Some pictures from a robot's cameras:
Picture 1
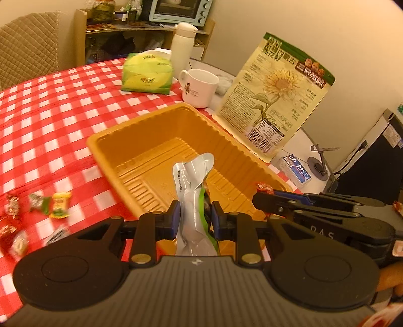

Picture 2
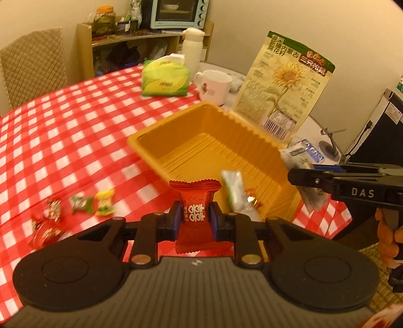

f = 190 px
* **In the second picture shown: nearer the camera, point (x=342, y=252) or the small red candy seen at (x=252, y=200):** point (x=342, y=252)
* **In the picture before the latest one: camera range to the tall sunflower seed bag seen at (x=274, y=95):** 37.5 cm
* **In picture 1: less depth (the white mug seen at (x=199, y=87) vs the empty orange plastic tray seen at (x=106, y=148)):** the empty orange plastic tray
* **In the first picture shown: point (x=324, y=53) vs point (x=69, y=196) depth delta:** 45.3 cm
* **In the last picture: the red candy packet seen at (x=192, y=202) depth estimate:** 14.7 cm
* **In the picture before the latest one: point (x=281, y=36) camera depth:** 82.8 cm
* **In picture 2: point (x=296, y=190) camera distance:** 27.8 cm
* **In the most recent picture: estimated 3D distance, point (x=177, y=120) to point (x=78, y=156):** 21.5 cm
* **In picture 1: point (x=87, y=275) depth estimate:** 4.5 cm
